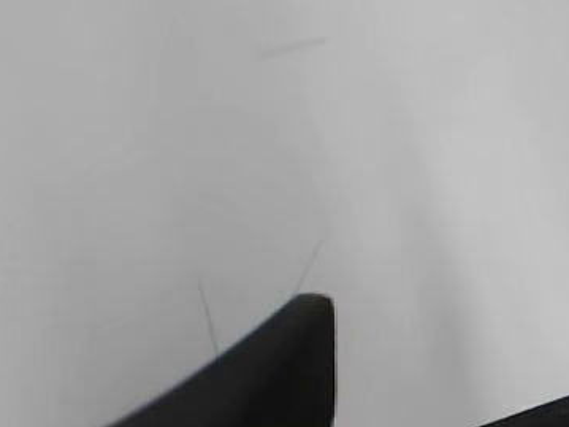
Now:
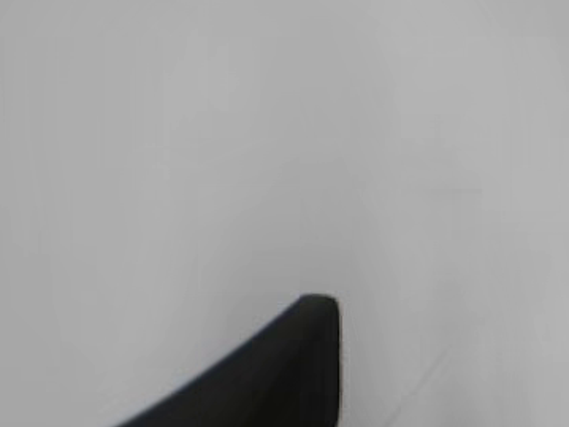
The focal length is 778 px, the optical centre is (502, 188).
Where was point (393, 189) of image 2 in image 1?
[243, 89]
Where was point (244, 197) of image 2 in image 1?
[70, 139]
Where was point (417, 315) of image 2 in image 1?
[309, 229]
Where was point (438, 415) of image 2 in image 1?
[358, 332]
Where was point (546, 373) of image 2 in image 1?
[461, 259]
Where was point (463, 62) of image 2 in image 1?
out of view
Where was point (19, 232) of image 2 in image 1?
out of view
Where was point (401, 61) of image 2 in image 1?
out of view
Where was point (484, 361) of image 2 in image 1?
[393, 262]
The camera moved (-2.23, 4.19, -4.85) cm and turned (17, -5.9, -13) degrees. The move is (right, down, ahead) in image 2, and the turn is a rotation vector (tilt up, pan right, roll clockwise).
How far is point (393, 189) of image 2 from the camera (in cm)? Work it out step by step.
In image 1: (243, 89)
Lens distortion: small
With the camera's turn undone = (243, 89) rotated by (-17, 5.9, 13) degrees = (332, 274)
Parallax in y = 274 − 189 = 85 px
Pixels from centre = 274 − 188 = 86 px
Depth = (focal length × move down − pixels from centre × move ahead) / parallax = (778 × 4.19 − 86 × (-4.85)) / 85 = (3259.82 − (-417.1)) / 85 = 3676.92 / 85 = 43.3 cm
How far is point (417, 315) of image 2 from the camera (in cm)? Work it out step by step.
In image 1: (309, 229)
Lens distortion: small
With the camera's turn undone = (309, 229) rotated by (-17, 5.9, 13) degrees = (353, 428)
Parallax in y = 428 − 315 = 113 px
Pixels from centre = 428 − 188 = 240 px
Depth = (focal length × move down − pixels from centre × move ahead) / parallax = (778 × 4.19 − 240 × (-4.85)) / 113 = (3259.82 − (-1164)) / 113 = 4423.82 / 113 = 39.1 cm
